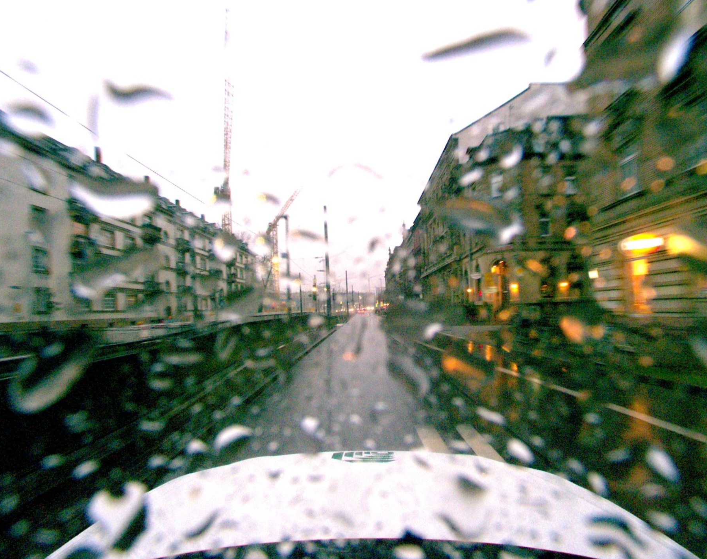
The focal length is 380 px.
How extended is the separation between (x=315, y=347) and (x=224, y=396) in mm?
8563

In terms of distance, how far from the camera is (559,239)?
31.0 m

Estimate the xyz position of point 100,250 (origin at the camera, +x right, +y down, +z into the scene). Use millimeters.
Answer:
(-24487, -2642, 37446)

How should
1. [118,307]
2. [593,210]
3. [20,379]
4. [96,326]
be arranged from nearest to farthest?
[20,379] < [593,210] < [96,326] < [118,307]

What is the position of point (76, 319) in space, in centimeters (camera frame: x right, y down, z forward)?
(-2260, 327, 3116)

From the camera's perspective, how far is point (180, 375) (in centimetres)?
527

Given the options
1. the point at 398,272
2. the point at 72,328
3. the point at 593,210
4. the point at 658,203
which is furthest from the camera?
the point at 398,272

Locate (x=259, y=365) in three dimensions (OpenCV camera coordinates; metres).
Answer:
(-2.21, 2.00, 8.87)

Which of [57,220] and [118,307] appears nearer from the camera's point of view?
[57,220]

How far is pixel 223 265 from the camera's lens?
69.7m

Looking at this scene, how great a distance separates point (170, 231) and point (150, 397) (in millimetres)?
52131

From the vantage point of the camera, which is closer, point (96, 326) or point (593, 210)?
point (593, 210)

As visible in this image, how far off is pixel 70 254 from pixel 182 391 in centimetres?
3617

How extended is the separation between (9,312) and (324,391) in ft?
103

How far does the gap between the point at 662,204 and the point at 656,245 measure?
1.34 meters

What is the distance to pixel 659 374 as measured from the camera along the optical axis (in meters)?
7.57

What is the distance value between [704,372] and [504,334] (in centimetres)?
922

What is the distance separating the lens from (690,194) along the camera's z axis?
467 inches

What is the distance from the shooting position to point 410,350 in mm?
45391

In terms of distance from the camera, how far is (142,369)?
4.27m

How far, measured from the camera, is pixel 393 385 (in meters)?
7.22

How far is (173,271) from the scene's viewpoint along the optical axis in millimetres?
51312

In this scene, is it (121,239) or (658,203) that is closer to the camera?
(658,203)
